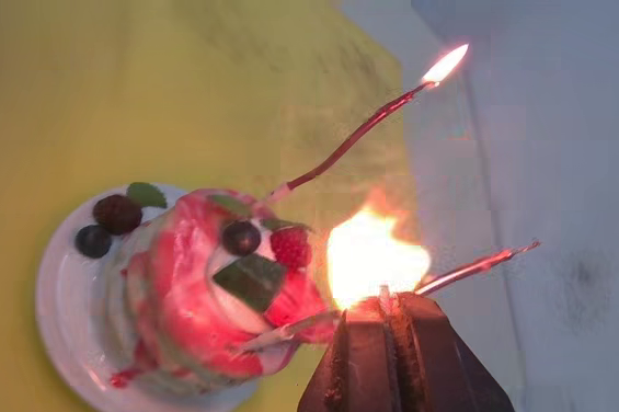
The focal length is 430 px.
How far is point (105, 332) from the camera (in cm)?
17.3
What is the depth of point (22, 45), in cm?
19.3
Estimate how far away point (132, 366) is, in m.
0.174
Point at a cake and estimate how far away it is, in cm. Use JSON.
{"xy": [210, 274], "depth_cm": 15.6}
